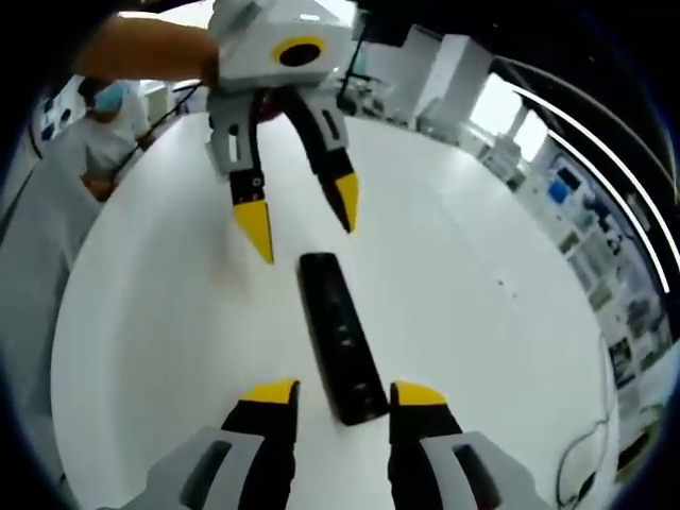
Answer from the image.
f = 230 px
Give me the width of the long black plastic remote at pixel [351, 376], please.
Answer: To fit around the long black plastic remote at pixel [351, 376], the fingers should spread 1.6 inches.
What's the depth of the long black plastic remote at pixel [351, 376] in this frame?
Answer: The camera sees the long black plastic remote at pixel [351, 376] at a depth of 6.2 inches.
